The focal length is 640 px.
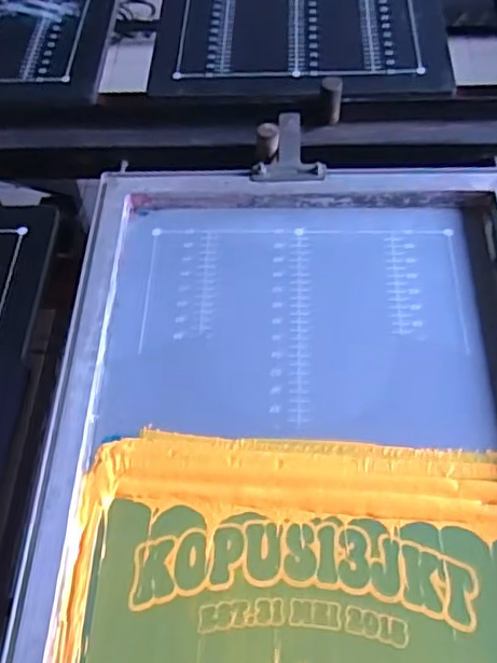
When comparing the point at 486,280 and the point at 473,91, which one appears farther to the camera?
the point at 473,91

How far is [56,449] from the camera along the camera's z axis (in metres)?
0.559

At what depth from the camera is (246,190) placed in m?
0.732

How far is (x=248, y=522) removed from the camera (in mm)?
549

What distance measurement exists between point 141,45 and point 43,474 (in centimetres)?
62.2

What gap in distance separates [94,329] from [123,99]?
37.7 cm

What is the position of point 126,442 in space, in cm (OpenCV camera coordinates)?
(-11.4, 10.4, 58.8)

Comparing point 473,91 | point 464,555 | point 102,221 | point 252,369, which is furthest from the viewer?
point 473,91

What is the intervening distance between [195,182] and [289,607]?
0.464 meters

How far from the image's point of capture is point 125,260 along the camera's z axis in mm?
699

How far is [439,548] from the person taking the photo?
0.535 meters

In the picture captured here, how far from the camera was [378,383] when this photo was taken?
0.621 meters

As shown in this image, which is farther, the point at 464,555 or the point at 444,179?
the point at 444,179

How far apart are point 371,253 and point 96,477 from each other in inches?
14.50

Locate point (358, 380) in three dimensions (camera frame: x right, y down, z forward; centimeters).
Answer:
(10.4, 4.7, 62.4)

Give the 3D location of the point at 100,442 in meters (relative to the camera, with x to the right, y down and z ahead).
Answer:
(-0.138, 0.104, 0.587)

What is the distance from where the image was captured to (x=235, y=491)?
0.562m

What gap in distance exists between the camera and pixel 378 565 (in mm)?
527

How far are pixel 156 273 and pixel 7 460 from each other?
25.0cm

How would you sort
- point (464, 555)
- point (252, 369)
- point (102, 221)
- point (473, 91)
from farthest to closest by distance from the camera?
point (473, 91), point (102, 221), point (252, 369), point (464, 555)

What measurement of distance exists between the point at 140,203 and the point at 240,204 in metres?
0.114

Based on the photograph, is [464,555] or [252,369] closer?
[464,555]

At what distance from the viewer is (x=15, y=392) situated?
0.618m
